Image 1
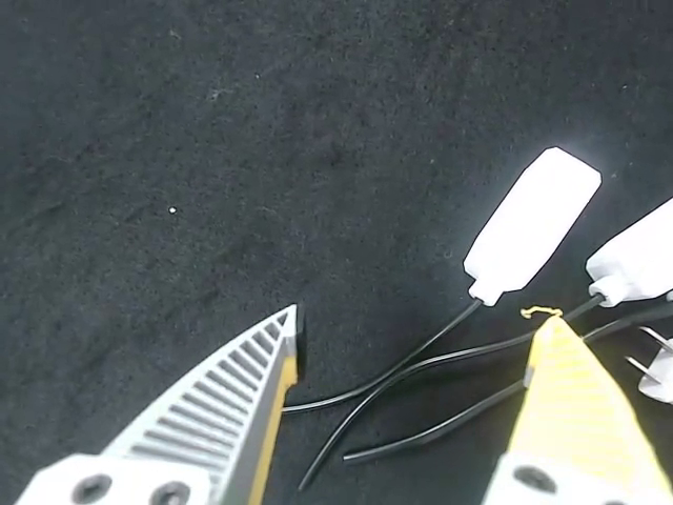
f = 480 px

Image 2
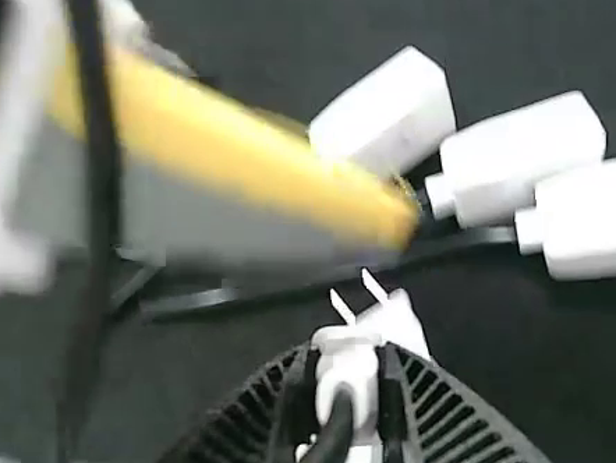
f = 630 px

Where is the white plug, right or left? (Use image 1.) right
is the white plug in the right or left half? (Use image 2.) right
